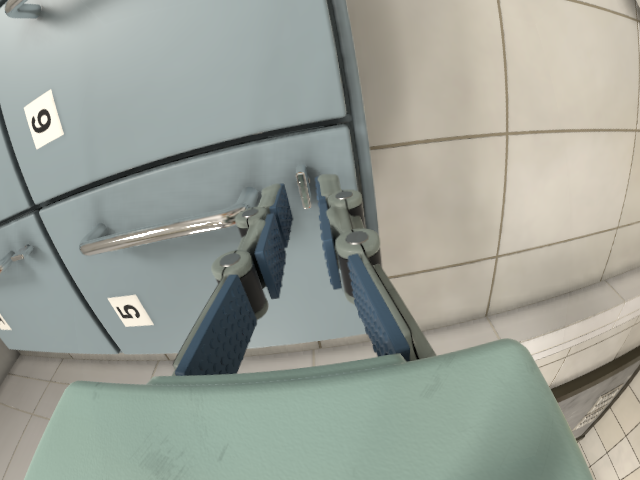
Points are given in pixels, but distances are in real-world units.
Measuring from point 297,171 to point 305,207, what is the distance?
0.079ft

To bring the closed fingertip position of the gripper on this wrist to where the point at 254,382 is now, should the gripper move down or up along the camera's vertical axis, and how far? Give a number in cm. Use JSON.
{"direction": "down", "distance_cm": 3.8}

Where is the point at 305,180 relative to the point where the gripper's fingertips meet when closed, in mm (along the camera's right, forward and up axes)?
(0, 26, 23)

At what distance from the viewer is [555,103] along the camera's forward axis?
16.15 inches

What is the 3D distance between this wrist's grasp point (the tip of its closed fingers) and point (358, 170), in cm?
8.6

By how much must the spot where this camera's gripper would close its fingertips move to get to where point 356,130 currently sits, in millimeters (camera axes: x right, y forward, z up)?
(35, 45, 63)

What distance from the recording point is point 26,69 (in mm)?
154

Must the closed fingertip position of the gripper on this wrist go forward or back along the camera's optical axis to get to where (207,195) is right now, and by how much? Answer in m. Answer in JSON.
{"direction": "forward", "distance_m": 0.051}

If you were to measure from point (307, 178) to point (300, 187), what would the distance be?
15 millimetres

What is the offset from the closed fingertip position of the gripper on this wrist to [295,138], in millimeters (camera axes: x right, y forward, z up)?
(-7, 33, 53)

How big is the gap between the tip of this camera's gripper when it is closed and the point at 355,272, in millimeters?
78

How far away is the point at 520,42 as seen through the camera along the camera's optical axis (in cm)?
36.4

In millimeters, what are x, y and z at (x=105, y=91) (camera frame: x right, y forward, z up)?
(-154, 175, 106)

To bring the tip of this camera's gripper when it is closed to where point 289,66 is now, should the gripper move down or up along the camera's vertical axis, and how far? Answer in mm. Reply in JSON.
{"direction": "up", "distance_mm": 94}

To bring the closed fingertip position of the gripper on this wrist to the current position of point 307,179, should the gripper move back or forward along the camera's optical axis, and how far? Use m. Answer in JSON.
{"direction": "forward", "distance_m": 0.037}

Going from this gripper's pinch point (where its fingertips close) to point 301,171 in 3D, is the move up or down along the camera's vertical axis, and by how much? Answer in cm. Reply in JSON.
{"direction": "up", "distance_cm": 2.8}

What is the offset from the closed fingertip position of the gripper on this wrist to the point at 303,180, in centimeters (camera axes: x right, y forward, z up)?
(-0.1, 2.5, 2.2)

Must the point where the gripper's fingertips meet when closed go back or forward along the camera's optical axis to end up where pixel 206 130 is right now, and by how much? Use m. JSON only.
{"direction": "forward", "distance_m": 0.027}

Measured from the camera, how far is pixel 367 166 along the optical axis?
0.23 meters
